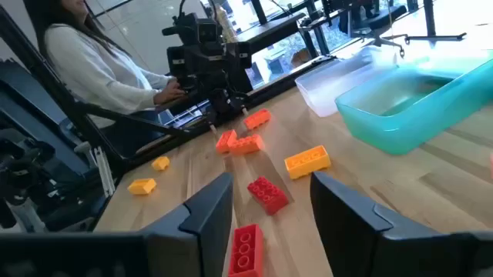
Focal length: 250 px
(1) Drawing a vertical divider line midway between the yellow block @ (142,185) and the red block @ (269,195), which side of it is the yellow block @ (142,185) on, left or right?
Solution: left
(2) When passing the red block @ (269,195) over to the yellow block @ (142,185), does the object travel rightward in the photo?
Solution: no
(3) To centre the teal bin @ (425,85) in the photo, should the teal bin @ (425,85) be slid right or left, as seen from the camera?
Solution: left
